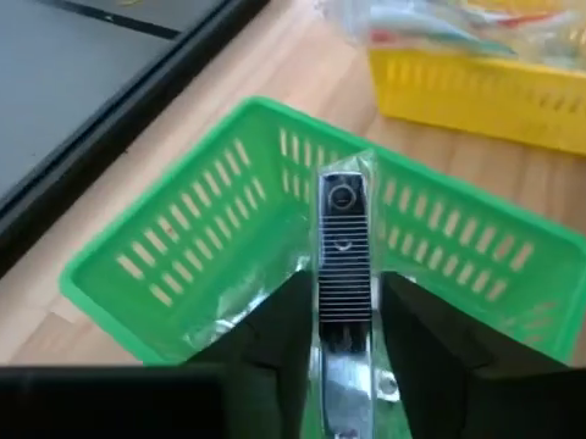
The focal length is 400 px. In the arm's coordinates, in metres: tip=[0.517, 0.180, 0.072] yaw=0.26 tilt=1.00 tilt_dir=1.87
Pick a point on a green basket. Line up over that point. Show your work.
Green basket: pixel (200, 262)
Spot straight below the gripper: (348, 291)
Error right in the image ~ -0.067 m
Error up in the image ~ 0.046 m
Image right, in the arm's axes = (cos(yaw), sin(yaw)) = (cos(0.26), sin(0.26)) = (0.966, 0.257)
Image up, in the arm's axes = (-sin(yaw), cos(yaw)) = (-0.257, 0.966)
Move = error right * image right + error up * image up = -0.067 * (0.966, 0.257) + 0.046 * (-0.257, 0.966) = (-0.077, 0.027) m
New position = tip + move = (0.517, 0.180) + (-0.077, 0.027) = (0.440, 0.207) m
Length of the move = sqrt((-0.077)**2 + 0.027**2) = 0.082 m
Already lined up (within 0.02 m)? 0.082 >= 0.02, so no
